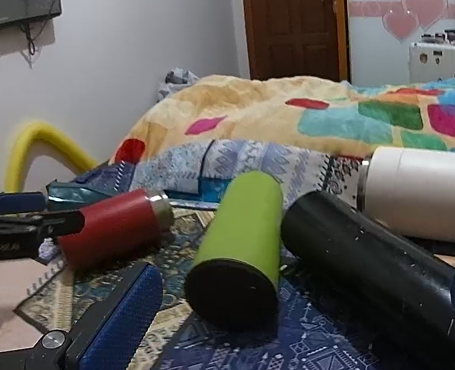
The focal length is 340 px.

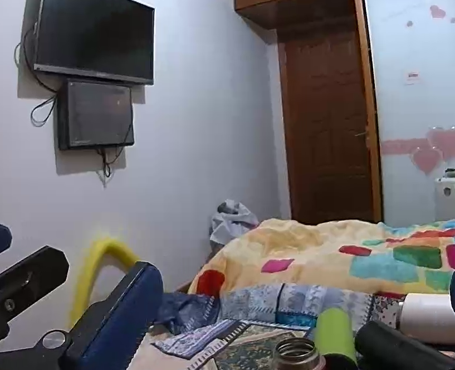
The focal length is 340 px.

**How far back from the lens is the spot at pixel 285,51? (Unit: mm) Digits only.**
3096

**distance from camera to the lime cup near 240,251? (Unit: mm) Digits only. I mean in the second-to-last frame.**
224

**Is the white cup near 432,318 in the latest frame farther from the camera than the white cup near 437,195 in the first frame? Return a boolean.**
true

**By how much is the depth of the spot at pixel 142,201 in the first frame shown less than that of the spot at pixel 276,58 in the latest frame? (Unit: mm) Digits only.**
2786

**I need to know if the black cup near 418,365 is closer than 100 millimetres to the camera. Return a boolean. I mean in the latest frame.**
false

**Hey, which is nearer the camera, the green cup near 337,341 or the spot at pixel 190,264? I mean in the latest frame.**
green cup near 337,341

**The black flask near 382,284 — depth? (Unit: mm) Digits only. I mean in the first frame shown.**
180

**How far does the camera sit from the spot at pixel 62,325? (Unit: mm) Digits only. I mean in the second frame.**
1287

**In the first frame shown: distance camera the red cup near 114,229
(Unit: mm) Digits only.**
335

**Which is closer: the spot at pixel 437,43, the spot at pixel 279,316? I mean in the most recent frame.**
spot at pixel 279,316

